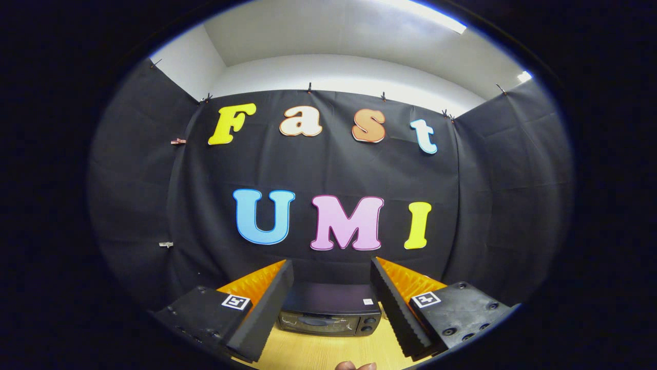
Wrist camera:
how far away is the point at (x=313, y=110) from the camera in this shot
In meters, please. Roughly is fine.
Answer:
It's 1.02 m away.
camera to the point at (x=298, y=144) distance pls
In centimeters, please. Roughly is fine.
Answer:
I'd say 94 cm.
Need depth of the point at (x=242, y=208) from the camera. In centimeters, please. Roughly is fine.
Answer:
That's 81 cm.
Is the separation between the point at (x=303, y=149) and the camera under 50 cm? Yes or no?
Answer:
No
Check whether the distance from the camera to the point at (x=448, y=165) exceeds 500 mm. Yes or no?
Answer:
Yes
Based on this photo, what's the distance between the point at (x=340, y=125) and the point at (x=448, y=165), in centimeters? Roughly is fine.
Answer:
I'd say 85 cm.
